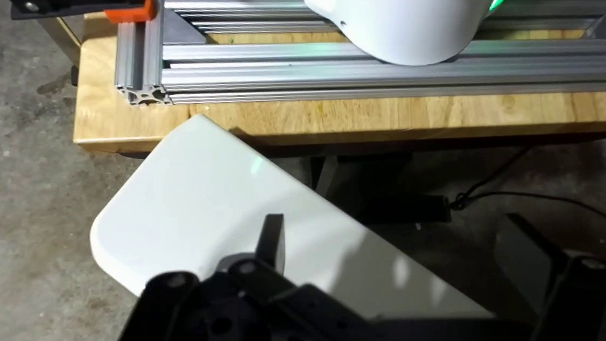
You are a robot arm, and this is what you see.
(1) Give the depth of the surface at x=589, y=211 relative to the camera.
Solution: about 45.1 inches
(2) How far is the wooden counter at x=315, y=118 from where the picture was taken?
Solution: about 15.0 inches
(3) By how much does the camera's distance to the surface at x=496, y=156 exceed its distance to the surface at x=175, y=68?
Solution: about 32.4 inches
